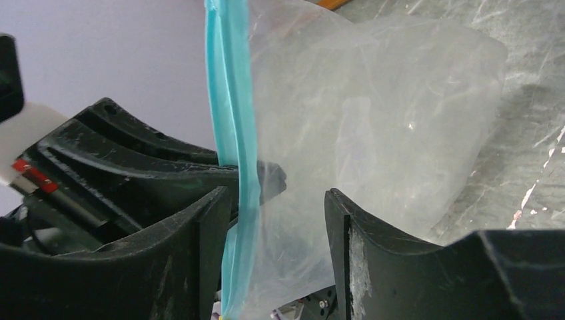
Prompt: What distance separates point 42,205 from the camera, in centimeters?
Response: I'd estimate 13.9 cm.

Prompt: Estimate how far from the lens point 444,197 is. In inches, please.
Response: Looks like 12.1 in.

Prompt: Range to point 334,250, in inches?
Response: Close to 4.8 in.

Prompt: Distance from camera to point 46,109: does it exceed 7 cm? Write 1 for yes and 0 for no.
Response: 1

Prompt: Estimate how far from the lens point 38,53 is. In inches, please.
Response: Roughly 16.4 in.

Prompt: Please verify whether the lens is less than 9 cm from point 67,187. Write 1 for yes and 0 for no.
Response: 0

